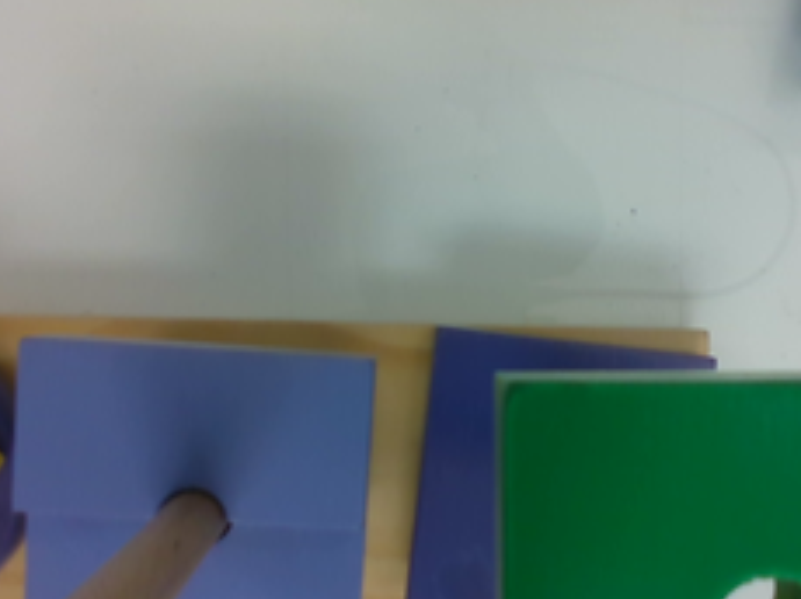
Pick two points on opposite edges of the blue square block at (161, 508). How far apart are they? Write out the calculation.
Physical span ≈ 7.6 cm
Edge pixels: (16, 501), (364, 518)
Span in pixels = √((364 − 16)² + (518 − 501)²) = 348 px
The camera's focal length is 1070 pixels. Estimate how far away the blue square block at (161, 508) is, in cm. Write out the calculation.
Distance from the camera = focal length × physical span ÷ span in pixels = 1070 × 7.6 ÷ 348 = 23.4 cm
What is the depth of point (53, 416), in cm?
23.7
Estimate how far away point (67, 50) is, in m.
0.322
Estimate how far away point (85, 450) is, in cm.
23.8
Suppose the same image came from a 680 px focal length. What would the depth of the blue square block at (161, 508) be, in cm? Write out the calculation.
Distance from the camera = focal length × physical span ÷ span in pixels = 680 × 7.6 ÷ 348 = 14.9 cm
